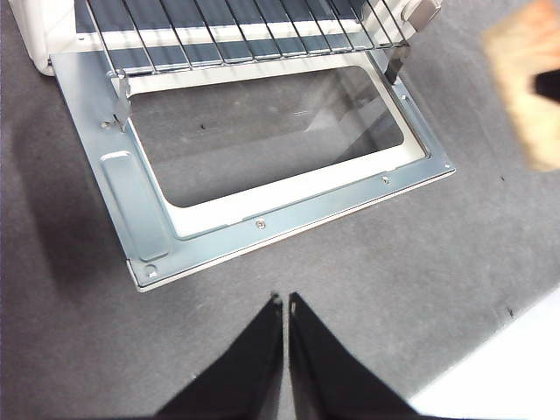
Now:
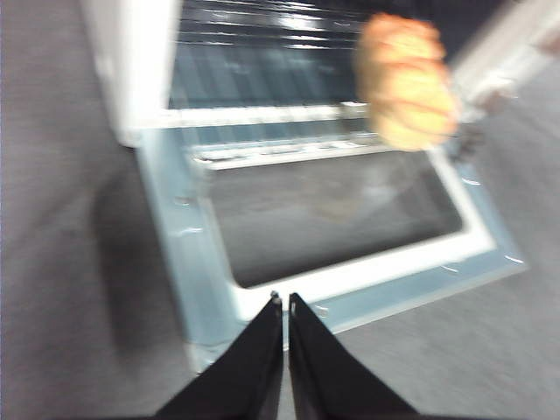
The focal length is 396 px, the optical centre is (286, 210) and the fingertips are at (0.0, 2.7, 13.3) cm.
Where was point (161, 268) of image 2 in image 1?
[94, 198]
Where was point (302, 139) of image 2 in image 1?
[232, 59]
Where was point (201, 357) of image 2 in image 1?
[139, 272]
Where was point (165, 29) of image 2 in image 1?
out of view
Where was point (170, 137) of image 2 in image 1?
[91, 60]
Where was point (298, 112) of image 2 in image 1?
[228, 32]
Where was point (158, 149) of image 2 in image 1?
[79, 72]
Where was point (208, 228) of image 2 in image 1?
[139, 151]
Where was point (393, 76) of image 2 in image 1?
out of view
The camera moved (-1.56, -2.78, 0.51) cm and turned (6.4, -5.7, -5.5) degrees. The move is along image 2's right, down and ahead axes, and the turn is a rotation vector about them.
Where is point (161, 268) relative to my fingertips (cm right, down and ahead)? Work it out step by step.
Match in image 1: (94, 198)
Lens distortion: small
Corrected for the turn = (94, 198) rotated by (-6.4, 5.7, 5.5) degrees = (140, 226)
Parallax in y = 226 - 268 = -42 px
Pixels from centre = 226 - 210 = 16 px
Depth = (focal length × move down - pixels from centre × move ahead) / parallax = (396 × (-2.78) - 16 × 0.51) / (-42) = (-1100.88 - 8.16) / (-42) = -1109.04 / (-42) = 26.4 cm
Right of the camera = (x - centre x) × depth / focal length = (161 - 286) × 26.4 / 396 = -8.3 cm
Down from the camera = (y - centre y) × depth / focal length = (268 - 210) × 26.4 / 396 = 3.9 cm
From the fingertips = (right, down, depth) - fingertips = (-8.3, 3.9, 26.4) - (0.0, 2.7, 13.3) = (-8.3, 1.2, 13.1) cm
Would the fingertips close on that exact spot? no
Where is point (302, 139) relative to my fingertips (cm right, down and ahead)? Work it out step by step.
Match in image 1: (232, 59)
Lens distortion: small
Corrected for the turn = (232, 59) rotated by (-6.4, 5.7, 5.5) degrees = (285, 106)
Parallax in y = 106 - 139 = -33 px
Pixels from centre = 106 - 210 = -104 px
Depth = (focal length × move down - pixels from centre × move ahead) / parallax = (396 × (-2.78) - (-104) × 0.51) / (-33) = (-1100.88 - (-53.04)) / (-33) = -1047.84 / (-33) = 31.8 cm
Right of the camera = (x - centre x) × depth / focal length = (302 - 286) × 31.8 / 396 = 1.3 cm
Down from the camera = (y - centre y) × depth / focal length = (139 - 210) × 31.8 / 396 = -5.7 cm
From the fingertips = (right, down, depth) - fingertips = (1.3, -5.7, 31.8) - (0.0, 2.7, 13.3) = (1.3, -8.4, 18.5) cm
Would the fingertips close on that exact spot? no
